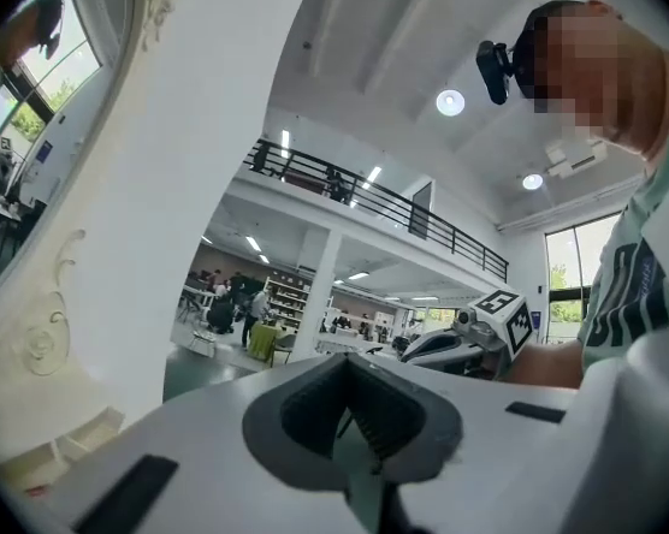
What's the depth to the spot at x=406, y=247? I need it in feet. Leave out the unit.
10.3
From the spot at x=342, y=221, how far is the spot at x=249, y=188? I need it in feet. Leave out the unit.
5.2
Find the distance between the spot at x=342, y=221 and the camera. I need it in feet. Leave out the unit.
9.5
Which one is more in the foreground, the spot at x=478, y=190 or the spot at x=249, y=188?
spot at x=249, y=188
